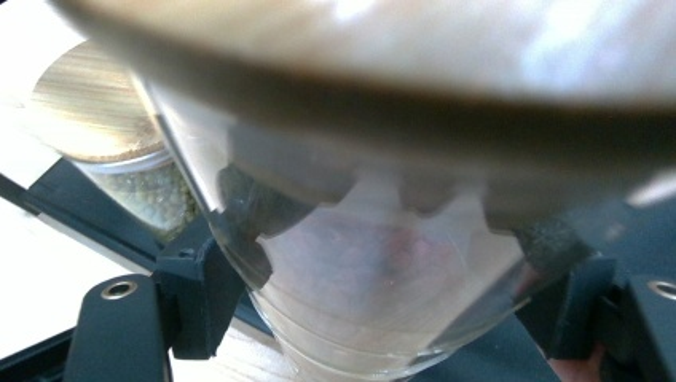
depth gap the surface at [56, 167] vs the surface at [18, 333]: 3.7 cm
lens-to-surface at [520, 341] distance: 15.8 cm
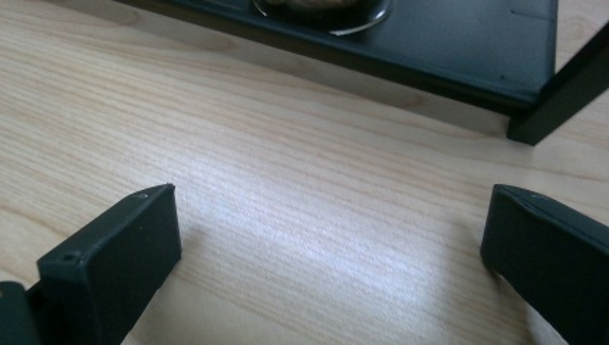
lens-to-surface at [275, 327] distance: 8.6 cm
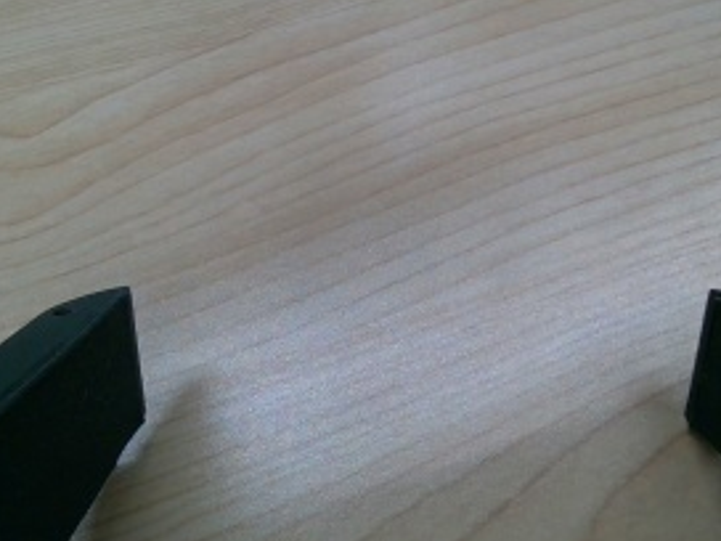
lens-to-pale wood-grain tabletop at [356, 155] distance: 12.7 cm
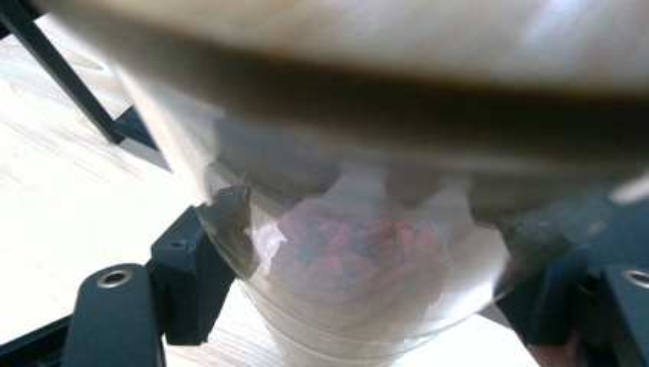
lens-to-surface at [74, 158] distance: 24.2 cm
